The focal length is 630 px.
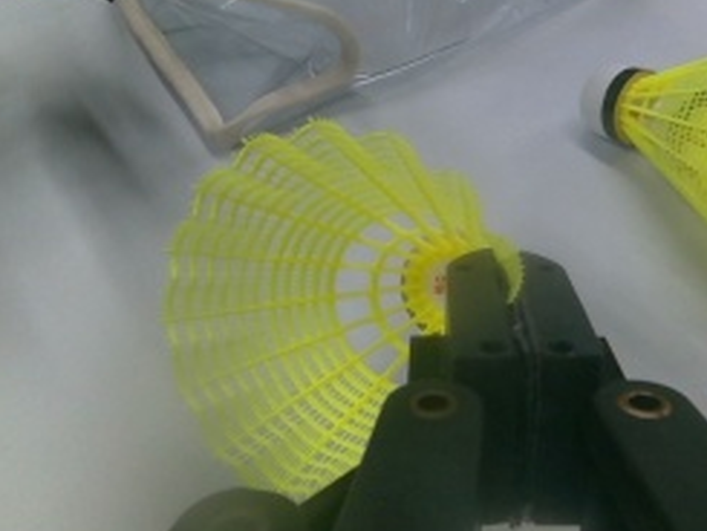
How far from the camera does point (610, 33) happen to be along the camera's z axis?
0.869 ft

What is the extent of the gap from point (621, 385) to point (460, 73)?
0.222 metres

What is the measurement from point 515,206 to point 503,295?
113 millimetres

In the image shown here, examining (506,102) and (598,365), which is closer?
(598,365)

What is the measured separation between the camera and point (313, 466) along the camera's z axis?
0.164 m

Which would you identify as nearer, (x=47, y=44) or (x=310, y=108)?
(x=310, y=108)

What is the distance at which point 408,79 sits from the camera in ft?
0.905

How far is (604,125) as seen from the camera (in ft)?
0.686

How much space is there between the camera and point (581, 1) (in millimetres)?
285

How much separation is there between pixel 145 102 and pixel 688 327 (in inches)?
10.14

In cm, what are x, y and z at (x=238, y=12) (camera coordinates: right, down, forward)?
(-5.9, -13.4, 34.3)

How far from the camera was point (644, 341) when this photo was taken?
16.7 centimetres

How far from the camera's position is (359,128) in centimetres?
26.3

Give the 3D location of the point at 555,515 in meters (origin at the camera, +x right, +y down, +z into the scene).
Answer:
(0.026, 0.033, 0.079)

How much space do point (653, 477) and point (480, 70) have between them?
0.238m

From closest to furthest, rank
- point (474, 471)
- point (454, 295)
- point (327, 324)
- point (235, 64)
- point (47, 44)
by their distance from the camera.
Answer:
1. point (474, 471)
2. point (454, 295)
3. point (327, 324)
4. point (235, 64)
5. point (47, 44)

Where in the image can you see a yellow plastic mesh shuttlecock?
(295, 292)

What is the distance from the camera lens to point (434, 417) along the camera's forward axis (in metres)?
0.070
